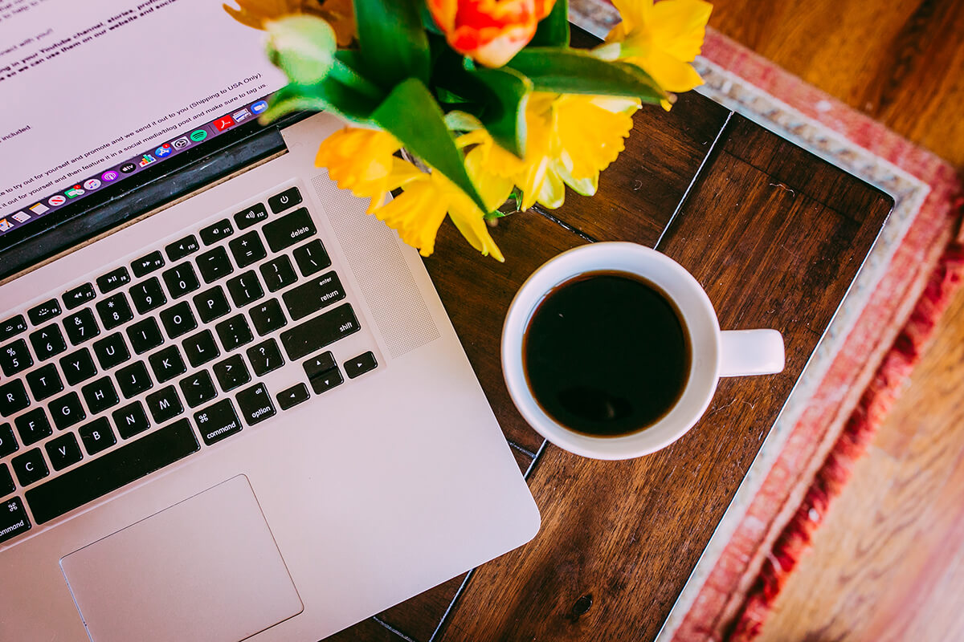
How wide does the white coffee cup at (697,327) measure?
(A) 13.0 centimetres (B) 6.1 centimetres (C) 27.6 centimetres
(A)
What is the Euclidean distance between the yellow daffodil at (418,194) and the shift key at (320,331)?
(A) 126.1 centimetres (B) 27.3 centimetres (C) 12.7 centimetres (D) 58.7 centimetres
(C)
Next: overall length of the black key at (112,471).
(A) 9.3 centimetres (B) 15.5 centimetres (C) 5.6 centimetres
(A)
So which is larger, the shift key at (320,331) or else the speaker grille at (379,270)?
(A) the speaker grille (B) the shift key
(A)
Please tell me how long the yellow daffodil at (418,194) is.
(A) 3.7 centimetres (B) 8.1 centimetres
(B)
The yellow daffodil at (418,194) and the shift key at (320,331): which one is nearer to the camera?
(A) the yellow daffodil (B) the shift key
(A)
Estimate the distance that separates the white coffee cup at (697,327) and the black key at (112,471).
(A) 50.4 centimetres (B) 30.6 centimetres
(B)
